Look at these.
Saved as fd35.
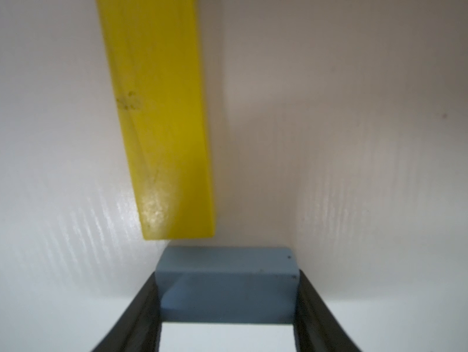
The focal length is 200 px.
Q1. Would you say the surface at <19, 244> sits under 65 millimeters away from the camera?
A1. No.

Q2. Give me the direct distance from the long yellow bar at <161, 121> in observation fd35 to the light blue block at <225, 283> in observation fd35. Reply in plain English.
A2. roughly 64 millimeters

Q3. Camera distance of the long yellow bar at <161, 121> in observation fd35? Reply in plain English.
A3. Depth: 68 millimeters.

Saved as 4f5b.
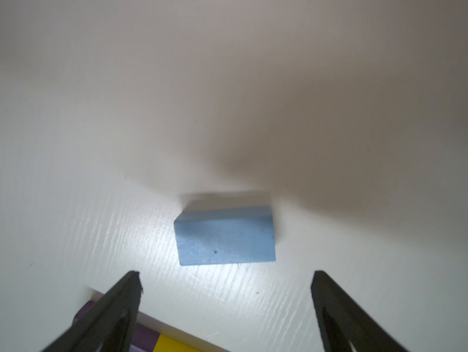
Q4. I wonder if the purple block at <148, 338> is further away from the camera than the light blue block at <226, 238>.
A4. Yes.

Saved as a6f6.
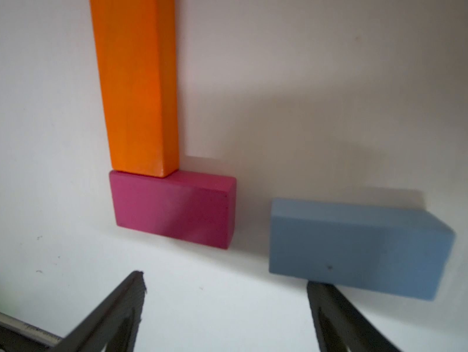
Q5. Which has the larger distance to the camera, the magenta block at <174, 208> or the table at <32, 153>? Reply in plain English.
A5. My answer is the table.

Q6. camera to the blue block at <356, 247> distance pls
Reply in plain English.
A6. The camera is 79 millimeters from the blue block at <356, 247>.

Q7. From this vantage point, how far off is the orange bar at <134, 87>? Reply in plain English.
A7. Somewhere near 79 millimeters.

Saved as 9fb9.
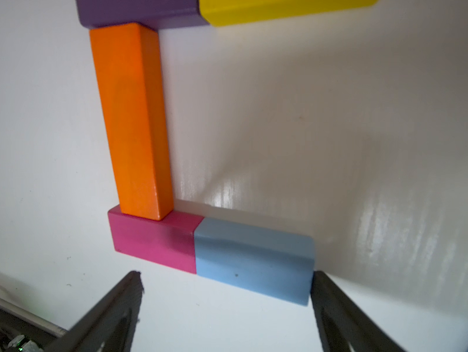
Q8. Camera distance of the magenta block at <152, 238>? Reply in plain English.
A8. Its depth is about 114 millimeters.

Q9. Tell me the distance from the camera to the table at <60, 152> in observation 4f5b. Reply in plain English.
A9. 126 millimeters from the camera.

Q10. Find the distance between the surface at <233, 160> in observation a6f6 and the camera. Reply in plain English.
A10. About 93 millimeters from the camera.

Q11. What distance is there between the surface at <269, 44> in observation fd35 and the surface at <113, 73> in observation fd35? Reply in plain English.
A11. That's roughly 56 millimeters.

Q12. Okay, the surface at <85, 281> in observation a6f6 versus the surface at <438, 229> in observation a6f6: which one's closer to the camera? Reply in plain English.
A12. The surface at <438, 229> in observation a6f6.

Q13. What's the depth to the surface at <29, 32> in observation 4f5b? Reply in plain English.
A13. The surface at <29, 32> in observation 4f5b sits about 115 millimeters away.

